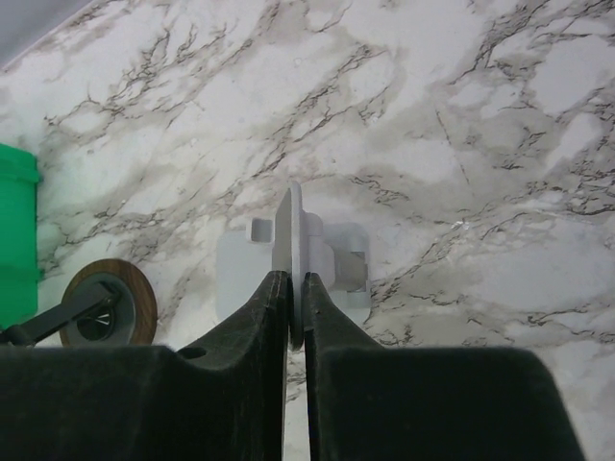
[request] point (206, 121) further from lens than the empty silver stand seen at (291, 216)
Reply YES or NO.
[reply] YES
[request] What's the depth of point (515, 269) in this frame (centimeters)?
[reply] roughly 22.6 cm
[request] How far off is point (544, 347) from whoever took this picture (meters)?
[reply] roughly 0.216 m
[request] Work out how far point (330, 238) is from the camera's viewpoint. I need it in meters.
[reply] roughly 0.260 m
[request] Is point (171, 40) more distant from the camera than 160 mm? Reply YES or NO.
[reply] YES
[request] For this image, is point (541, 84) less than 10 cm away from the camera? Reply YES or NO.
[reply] NO
